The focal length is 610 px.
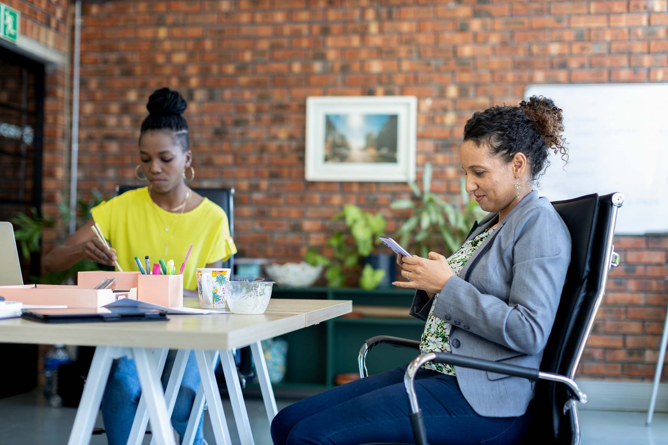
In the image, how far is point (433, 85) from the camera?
13.1 ft

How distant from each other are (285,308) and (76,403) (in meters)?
2.63

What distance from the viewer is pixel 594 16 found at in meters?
3.87

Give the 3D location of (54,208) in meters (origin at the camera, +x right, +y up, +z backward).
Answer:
(-1.93, 0.09, -4.18)

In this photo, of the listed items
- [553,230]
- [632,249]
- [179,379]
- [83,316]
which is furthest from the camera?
[632,249]

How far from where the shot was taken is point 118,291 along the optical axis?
1.45 meters

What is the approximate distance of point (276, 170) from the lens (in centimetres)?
411

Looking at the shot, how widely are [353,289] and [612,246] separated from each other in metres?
2.38

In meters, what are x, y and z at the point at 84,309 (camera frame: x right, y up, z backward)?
(-0.53, -0.18, -1.28)

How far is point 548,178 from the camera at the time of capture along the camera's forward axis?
3.89 m

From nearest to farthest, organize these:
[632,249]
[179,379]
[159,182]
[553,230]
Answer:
[553,230], [179,379], [159,182], [632,249]

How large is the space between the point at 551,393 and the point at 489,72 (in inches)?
115

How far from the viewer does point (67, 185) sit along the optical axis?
14.0ft

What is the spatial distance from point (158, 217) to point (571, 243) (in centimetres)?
158

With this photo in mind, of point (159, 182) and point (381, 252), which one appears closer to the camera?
point (159, 182)

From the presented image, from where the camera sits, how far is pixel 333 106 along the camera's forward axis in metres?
4.03

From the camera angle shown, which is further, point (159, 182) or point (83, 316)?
point (159, 182)

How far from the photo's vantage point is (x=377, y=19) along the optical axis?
401 cm

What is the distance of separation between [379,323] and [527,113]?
7.54 feet

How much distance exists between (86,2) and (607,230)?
160 inches

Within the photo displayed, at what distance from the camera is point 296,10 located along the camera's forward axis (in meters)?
4.09

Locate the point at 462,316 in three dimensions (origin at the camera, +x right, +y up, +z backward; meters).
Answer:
(0.30, -0.22, -1.43)

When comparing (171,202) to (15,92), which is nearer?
(171,202)
